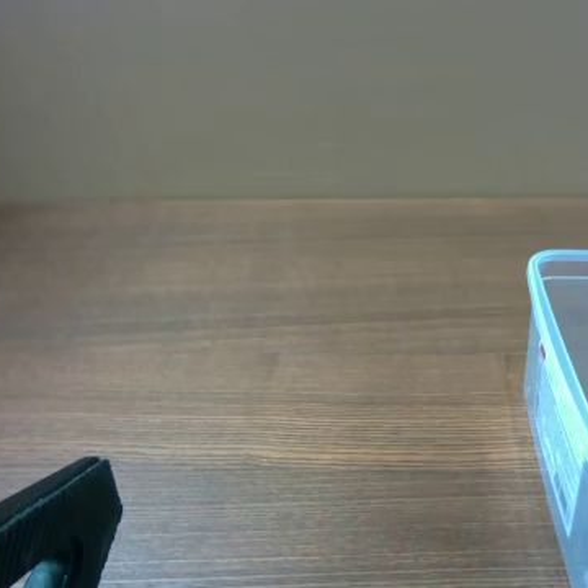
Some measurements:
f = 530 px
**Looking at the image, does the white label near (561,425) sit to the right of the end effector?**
yes

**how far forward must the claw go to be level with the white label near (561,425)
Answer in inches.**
The white label near (561,425) is 4.5 in ahead.

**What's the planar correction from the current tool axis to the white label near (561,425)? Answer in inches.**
Shift 3.3 in right and 3.3 in down.

